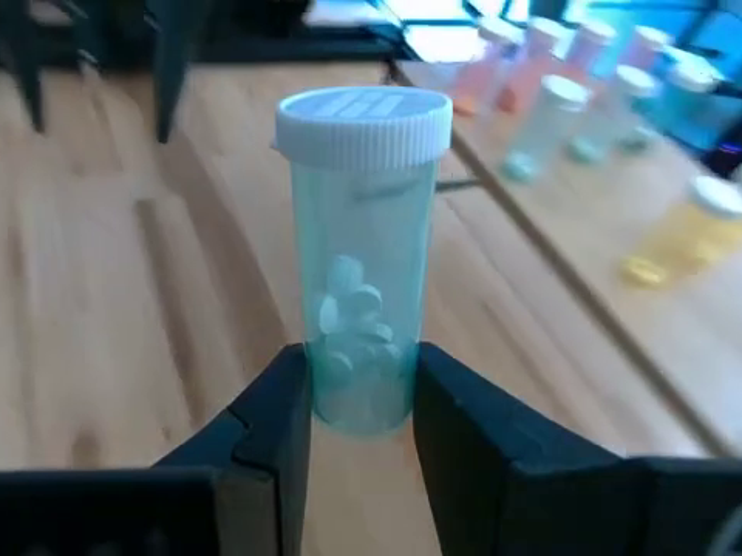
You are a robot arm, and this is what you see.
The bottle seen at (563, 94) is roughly 0.024 m across.
